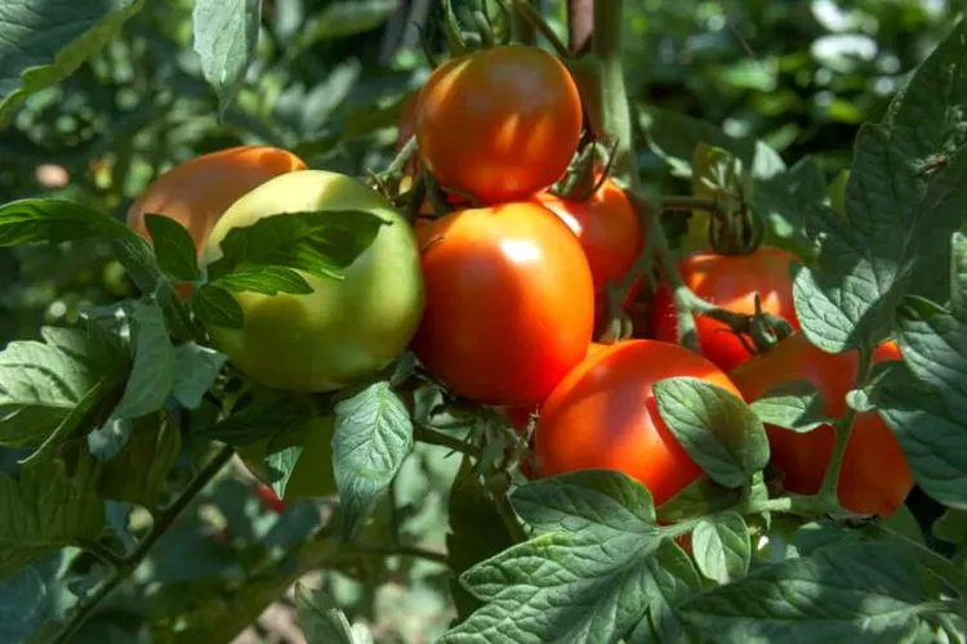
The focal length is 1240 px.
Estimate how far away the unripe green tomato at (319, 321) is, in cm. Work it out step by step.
Endpoints: (312, 169), (312, 392)
Real size ≈ 8.8 cm
Apparent size = 392 - 169 = 223 px
Depth = focal length × real size / apparent size = 1240 × 8.8 / 223 = 48.9 cm
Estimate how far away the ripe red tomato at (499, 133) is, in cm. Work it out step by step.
Endpoints: (415, 127), (582, 127)
Real size ≈ 7.6 cm
Apparent size = 582 - 415 = 167 px
Depth = focal length × real size / apparent size = 1240 × 7.6 / 167 = 56.4 cm
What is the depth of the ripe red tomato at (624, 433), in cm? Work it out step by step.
Endpoints: (536, 427), (701, 471)
Real size ≈ 7.3 cm
Apparent size = √((701 - 536)² + (471 - 427)²) = 171 px
Depth = focal length × real size / apparent size = 1240 × 7.3 / 171 = 52.9 cm
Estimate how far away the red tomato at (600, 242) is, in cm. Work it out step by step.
Endpoints: (541, 192), (603, 292)
Real size ≈ 6.0 cm
Apparent size = √((603 - 541)² + (292 - 192)²) = 118 px
Depth = focal length × real size / apparent size = 1240 × 6.0 / 118 = 63.1 cm
